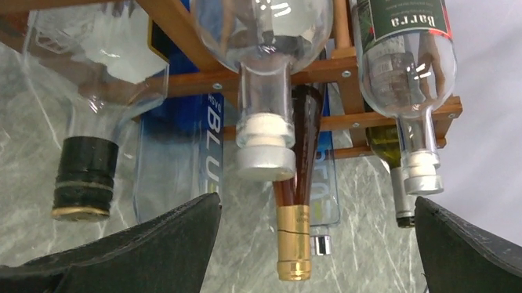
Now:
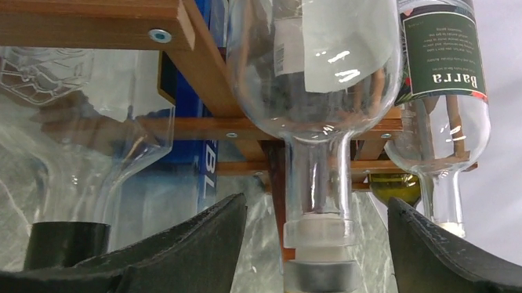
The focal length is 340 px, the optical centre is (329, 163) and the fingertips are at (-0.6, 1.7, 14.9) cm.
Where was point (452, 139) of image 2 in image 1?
[418, 76]
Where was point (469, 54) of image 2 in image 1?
out of view
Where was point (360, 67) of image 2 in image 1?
[291, 4]
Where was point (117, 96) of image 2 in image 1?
[113, 46]
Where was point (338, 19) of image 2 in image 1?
out of view
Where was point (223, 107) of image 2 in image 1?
[204, 61]
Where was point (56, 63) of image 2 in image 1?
[70, 25]
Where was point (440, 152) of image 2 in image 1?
[411, 91]
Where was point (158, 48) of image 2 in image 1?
out of view
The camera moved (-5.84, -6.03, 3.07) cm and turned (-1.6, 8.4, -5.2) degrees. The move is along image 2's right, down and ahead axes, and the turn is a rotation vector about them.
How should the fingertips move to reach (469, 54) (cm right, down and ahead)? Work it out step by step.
Same point in image 1: out of view, so can't triangulate
Estimated depth: about 27.2 cm
Right of the camera = (x - centre x) * depth / focal length = (469 - 329) * 27.2 / 340 = 11.2 cm
Down from the camera = (y - centre y) * depth / focal length = (54 - 163) * 27.2 / 340 = -8.7 cm
From the fingertips = (right, down, depth) - fingertips = (11.2, -8.7, 27.2) - (-0.6, 1.7, 14.9) = (11.8, -10.4, 12.3) cm
Would the fingertips close on that exact spot? no
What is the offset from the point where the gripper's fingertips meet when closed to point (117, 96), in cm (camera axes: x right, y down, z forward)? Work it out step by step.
Same point in image 1: (113, 46)
Lens distortion: small
Corrected for the turn = (113, 46) rotated by (1.6, -8.4, 5.2) degrees = (46, -3)
Shift in y = -3 - 96 = -99 px
Pixels from centre = -3 - 163 = -166 px
Depth = (focal length * move down - pixels from centre * move ahead) / shift = (340 * (-6.03) - (-166) * 3.07) / (-99) = (-2050.2 - (-509.62)) / (-99) = -1540.58 / (-99) = 15.6 cm
Right of the camera: about -9.9 cm
Down from the camera: about -3.1 cm
From the fingertips = (right, down, depth) - fingertips = (-9.9, -3.1, 15.6) - (-0.6, 1.7, 14.9) = (-9.3, -4.8, 0.7) cm
Would the fingertips close on that exact spot? no
